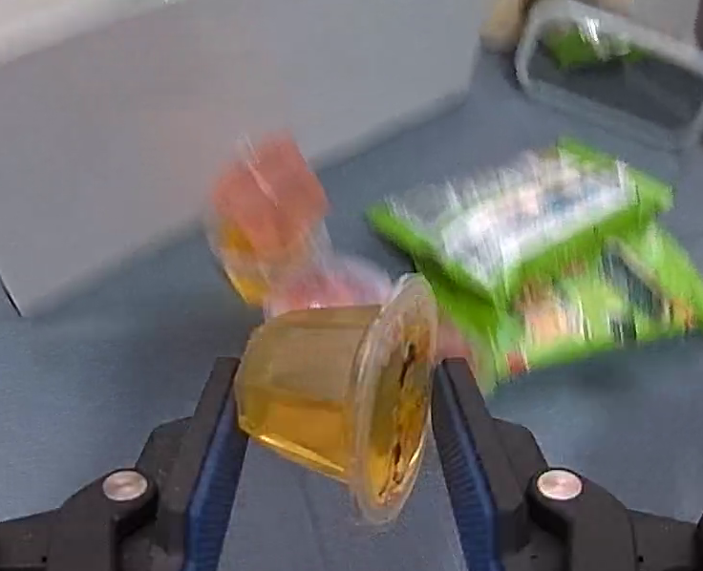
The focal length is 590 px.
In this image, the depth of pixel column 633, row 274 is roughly 259 mm.
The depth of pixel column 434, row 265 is 248 mm.
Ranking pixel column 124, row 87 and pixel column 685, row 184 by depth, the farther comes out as pixel column 685, row 184.
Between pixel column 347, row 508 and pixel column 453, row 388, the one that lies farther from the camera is pixel column 347, row 508.
